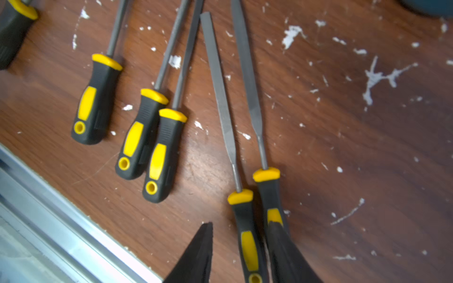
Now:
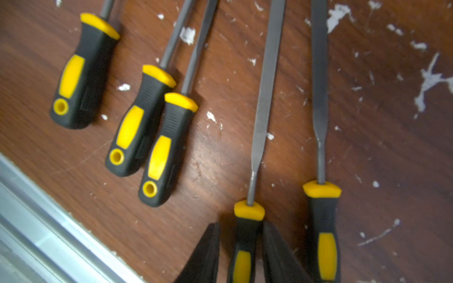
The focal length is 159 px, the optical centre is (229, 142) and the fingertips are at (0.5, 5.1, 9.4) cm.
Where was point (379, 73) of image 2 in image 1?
[330, 76]
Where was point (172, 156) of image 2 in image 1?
[167, 159]
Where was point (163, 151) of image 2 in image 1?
[160, 156]
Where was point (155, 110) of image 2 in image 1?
[153, 123]
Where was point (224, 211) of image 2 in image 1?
[215, 203]
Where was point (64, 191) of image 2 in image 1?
[83, 198]
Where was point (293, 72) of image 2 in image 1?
[261, 82]
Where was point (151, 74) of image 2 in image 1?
[148, 96]
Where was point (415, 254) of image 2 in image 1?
[381, 228]
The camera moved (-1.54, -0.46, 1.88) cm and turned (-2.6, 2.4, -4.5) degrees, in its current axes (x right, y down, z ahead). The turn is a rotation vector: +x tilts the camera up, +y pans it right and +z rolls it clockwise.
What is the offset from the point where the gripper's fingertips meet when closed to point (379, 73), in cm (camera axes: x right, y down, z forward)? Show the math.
In image 1: (330, 76)
Lens distortion: small
Corrected for the turn = (330, 76) rotated by (2.6, -2.4, 4.5) degrees = (328, 77)
Parallax in x = 328 - 379 = -51 px
Pixels from centre = 328 - 229 = 99 px
Depth = (focal length · move right - pixels from centre · move ahead) / parallax = (159 · (-1.54) - 99 · 1.88) / (-51) = (-244.86 - 186.12) / (-51) = -430.98 / (-51) = 8.5 cm
Right of the camera ≈ 8.0 cm
Down from the camera ≈ -3.4 cm
From the fingertips = (right, down, depth) - fingertips = (8.0, -3.4, 8.5) - (0.5, 5.1, 9.4) = (7.5, -8.5, -0.9) cm
Between the fingers? no
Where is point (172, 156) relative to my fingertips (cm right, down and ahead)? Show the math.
In image 1: (167, 159)
Lens distortion: small
Corrected for the turn = (167, 159) rotated by (2.6, -2.4, 4.5) degrees = (159, 147)
Parallax in x = 159 - 172 = -13 px
Pixels from centre = 159 - 229 = -70 px
Depth = (focal length · move right - pixels from centre · move ahead) / parallax = (159 · (-1.54) - (-70) · 1.88) / (-13) = (-244.86 - (-131.6)) / (-13) = -113.26 / (-13) = 8.7 cm
Right of the camera = (x - centre x) · depth / focal length = (172 - 229) · 8.7 / 159 = -3.1 cm
Down from the camera = (y - centre y) · depth / focal length = (156 - 142) · 8.7 / 159 = 0.8 cm
From the fingertips = (right, down, depth) - fingertips = (-3.1, 0.8, 8.7) - (0.5, 5.1, 9.4) = (-3.6, -4.3, -0.7) cm
Between the fingers? no
